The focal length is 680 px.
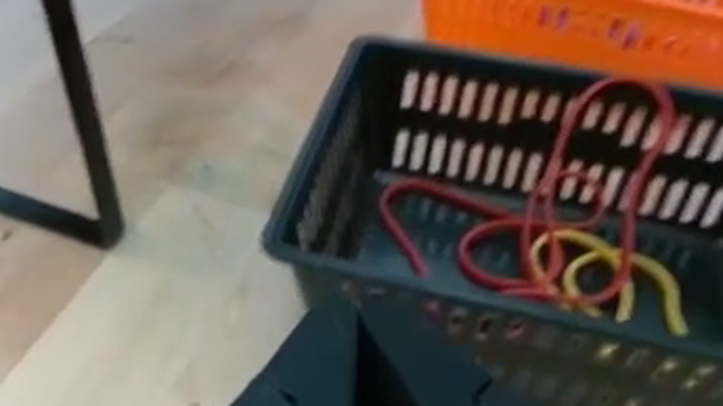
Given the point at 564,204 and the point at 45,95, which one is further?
the point at 45,95

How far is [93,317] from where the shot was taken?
0.214 meters

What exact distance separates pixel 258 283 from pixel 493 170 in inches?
3.90

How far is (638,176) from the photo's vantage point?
0.238m

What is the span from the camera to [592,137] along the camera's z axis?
0.810ft

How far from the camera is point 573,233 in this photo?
0.247 metres

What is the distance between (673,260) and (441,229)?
80 millimetres

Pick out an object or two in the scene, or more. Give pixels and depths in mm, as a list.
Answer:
- black tray (698,260): 250 mm

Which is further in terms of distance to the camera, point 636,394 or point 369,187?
point 369,187

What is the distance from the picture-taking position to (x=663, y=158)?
0.806 ft

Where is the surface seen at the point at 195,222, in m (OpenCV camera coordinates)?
(-0.062, 0.007, 0.249)

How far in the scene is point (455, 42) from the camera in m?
0.321

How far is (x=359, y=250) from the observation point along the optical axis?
24.2 centimetres

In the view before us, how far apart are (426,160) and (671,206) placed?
0.287 feet

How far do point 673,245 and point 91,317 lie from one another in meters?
0.204

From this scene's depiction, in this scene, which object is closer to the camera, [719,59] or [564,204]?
[564,204]

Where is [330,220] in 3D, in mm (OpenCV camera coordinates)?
(-11, 6, 215)

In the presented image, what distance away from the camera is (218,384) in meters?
0.201
